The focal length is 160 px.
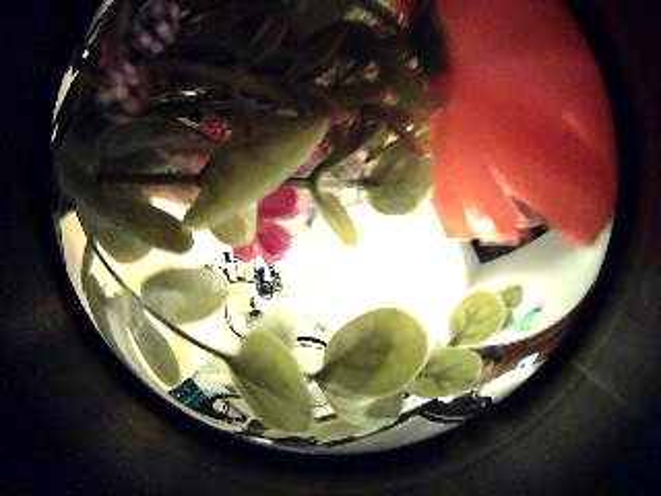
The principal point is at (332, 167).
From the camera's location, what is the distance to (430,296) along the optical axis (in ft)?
3.845
